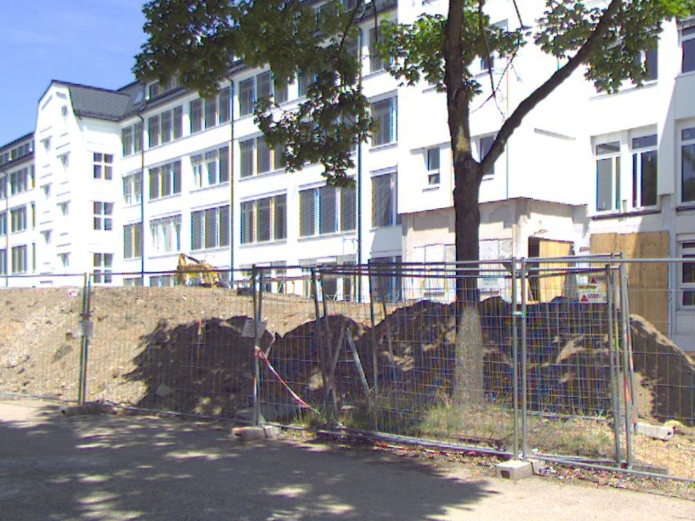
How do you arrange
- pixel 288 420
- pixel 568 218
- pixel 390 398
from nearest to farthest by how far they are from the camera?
pixel 288 420, pixel 390 398, pixel 568 218

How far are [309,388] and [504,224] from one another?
22.3 metres

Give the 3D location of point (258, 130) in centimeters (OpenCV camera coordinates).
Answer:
(-145, -202, 1384)

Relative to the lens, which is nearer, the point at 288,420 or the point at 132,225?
the point at 288,420

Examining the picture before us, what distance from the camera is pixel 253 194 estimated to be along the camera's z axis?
179ft

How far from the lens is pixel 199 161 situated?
5985cm

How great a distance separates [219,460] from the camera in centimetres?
812

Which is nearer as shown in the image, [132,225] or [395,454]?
[395,454]

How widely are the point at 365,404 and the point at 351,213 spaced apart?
118 ft

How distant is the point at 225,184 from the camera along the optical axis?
5672 centimetres

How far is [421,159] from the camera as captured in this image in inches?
1482

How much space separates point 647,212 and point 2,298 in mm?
23702

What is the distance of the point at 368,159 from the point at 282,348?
32373 mm

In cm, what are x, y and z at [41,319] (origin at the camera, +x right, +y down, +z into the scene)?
(-681, 128, 1876)

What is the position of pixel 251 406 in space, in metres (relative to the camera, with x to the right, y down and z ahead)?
(-1.18, 1.72, 10.18)

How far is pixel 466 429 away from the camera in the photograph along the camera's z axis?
29.8ft

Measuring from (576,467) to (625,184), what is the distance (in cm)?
2779

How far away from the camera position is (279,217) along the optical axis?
52.3 metres

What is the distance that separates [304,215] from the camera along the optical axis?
50217mm

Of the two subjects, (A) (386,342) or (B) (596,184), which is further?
(B) (596,184)

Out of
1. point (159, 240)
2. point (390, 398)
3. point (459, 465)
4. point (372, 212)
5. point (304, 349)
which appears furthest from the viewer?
point (159, 240)

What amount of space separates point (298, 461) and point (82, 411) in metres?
4.76

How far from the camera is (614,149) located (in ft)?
111
